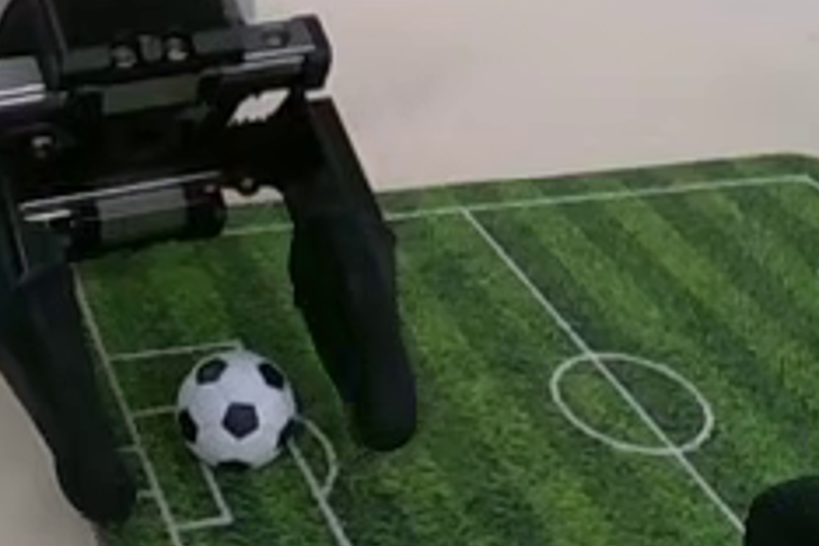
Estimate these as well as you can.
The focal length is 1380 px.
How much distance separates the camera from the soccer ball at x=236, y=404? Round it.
10 inches.
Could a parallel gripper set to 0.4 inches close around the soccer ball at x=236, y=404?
Nope.
